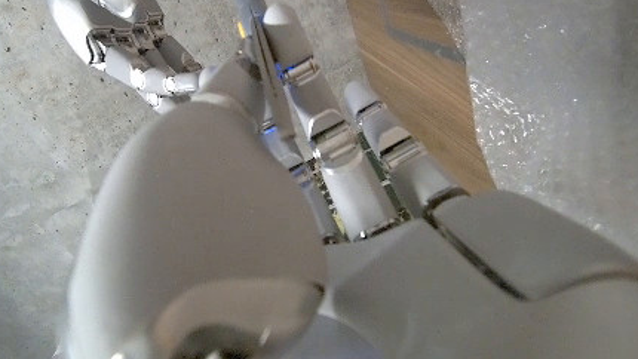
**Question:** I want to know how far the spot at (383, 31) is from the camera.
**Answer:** 601 millimeters.

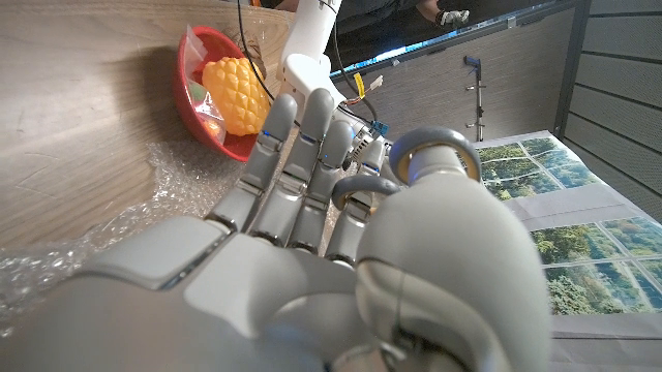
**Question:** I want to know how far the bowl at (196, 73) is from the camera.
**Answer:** 283 millimeters.

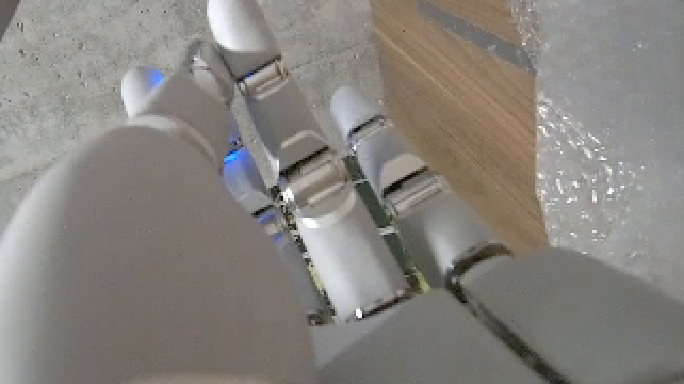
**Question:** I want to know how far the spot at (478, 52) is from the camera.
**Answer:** 488 millimeters.

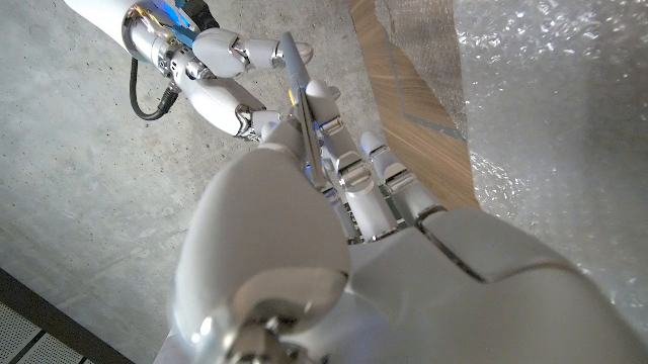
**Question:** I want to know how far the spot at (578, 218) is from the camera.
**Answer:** 164 millimeters.

